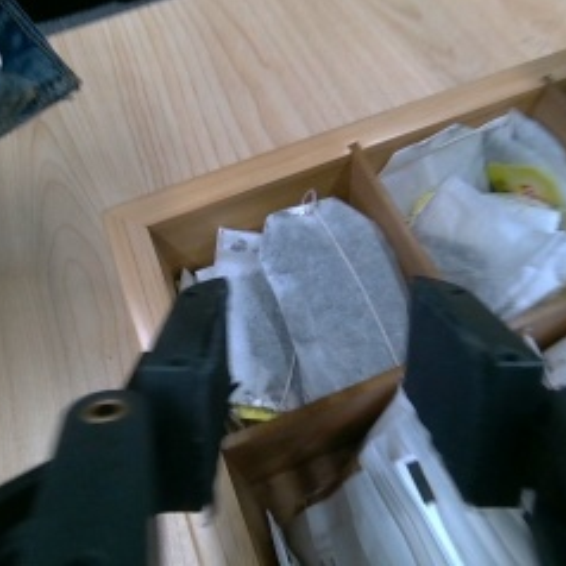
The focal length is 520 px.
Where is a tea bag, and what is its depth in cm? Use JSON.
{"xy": [329, 265], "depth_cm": 15.0}
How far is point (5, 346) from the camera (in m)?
0.219
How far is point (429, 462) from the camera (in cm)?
11.9
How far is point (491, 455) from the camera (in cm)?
7.4
